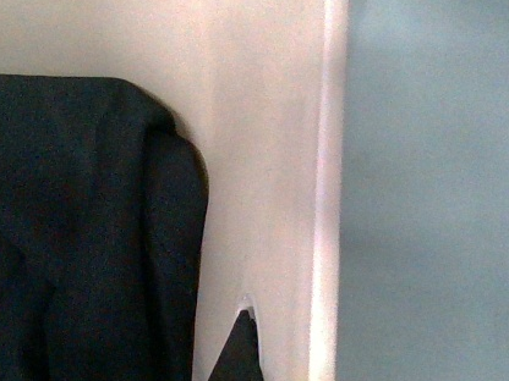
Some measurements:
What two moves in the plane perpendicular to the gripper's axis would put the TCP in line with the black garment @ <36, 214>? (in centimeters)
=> Left by 7.7 cm, down by 2.8 cm
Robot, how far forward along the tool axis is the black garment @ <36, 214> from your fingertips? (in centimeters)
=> 9.4 cm
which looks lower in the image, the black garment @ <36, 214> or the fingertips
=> The fingertips
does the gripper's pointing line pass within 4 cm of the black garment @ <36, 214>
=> No
